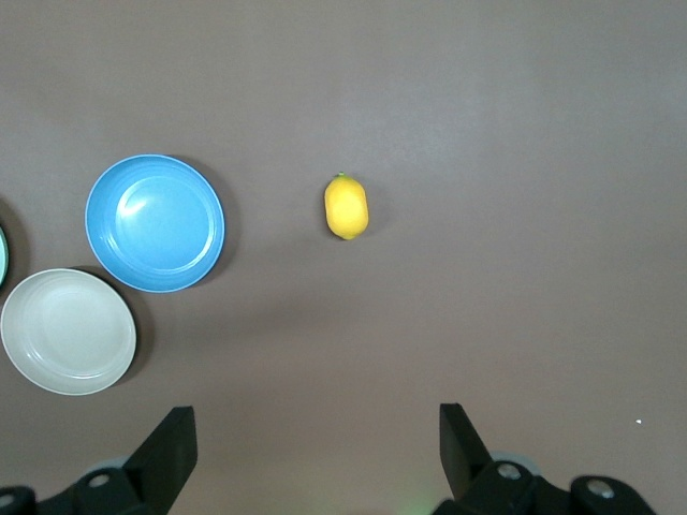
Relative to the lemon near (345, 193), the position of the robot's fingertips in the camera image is lower.
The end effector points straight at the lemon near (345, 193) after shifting 0.5 inches right and 4.0 inches up.
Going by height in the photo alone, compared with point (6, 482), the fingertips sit higher.
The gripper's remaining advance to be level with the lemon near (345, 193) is 16.0 inches.
